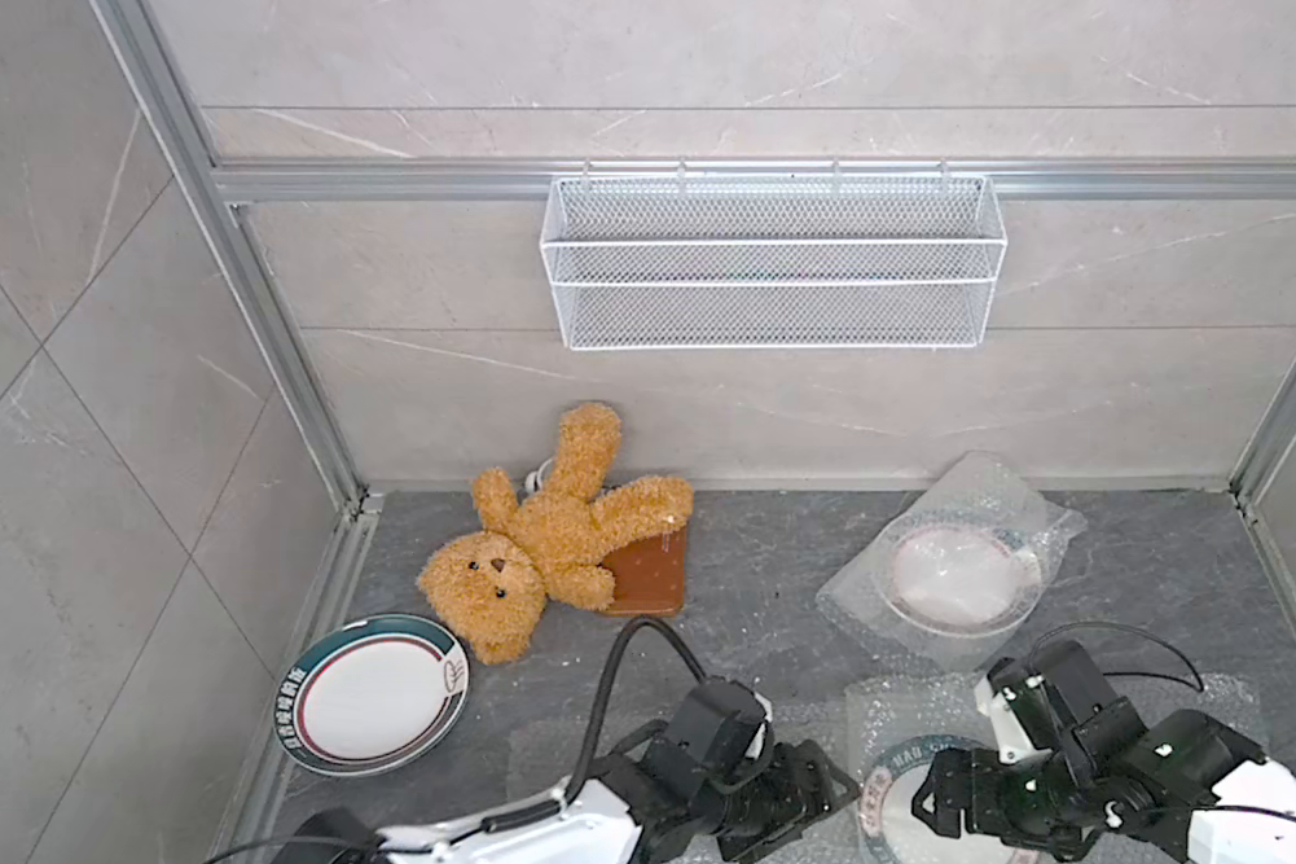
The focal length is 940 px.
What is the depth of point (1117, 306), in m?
1.07
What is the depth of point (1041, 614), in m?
1.10
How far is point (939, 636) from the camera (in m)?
1.05
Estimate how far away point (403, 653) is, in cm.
105.2
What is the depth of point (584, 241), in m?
0.93
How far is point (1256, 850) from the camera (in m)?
0.52
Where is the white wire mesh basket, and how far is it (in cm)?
(873, 276), 89.6 cm
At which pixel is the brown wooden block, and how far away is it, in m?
(650, 570), 1.107 m
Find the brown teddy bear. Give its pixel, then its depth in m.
(491, 592), 1.019 m
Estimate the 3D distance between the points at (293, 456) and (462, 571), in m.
0.31
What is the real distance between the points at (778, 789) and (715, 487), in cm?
55.8
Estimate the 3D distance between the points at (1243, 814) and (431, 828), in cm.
45.2
